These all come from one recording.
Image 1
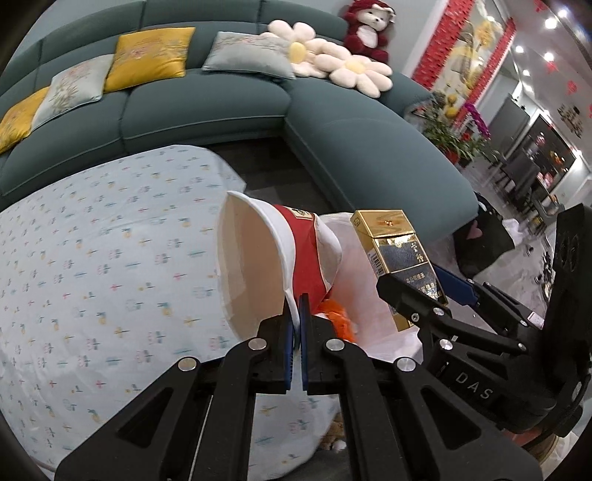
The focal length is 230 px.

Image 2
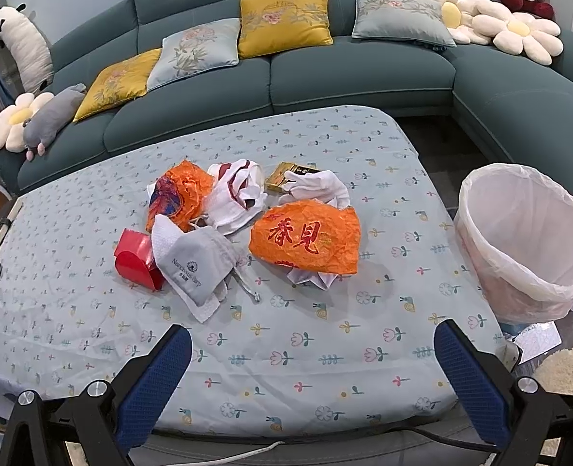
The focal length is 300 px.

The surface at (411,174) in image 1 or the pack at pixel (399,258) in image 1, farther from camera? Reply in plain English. The surface at (411,174) in image 1 is farther.
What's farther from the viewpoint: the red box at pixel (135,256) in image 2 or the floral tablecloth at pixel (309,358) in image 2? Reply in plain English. The more distant is the red box.
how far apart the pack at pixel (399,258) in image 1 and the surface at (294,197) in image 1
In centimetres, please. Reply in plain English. Around 90.1 centimeters, point to point.
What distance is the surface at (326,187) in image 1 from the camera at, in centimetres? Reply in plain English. I'd say 76.9 centimeters.
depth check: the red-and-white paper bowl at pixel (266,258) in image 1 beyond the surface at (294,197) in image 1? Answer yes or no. No
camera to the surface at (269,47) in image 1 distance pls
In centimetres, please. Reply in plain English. 79.0 centimeters, roughly.
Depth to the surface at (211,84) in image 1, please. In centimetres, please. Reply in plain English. I'd say 70.4 centimeters.
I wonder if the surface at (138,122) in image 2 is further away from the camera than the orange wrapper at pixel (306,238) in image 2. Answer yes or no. Yes
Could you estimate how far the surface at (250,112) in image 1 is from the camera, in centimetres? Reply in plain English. Looks like 77.7 centimeters.
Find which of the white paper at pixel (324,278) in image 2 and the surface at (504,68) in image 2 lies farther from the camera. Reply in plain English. The surface at (504,68) in image 2 is more distant.
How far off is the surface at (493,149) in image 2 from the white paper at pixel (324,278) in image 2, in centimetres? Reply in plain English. roughly 75.9 centimeters
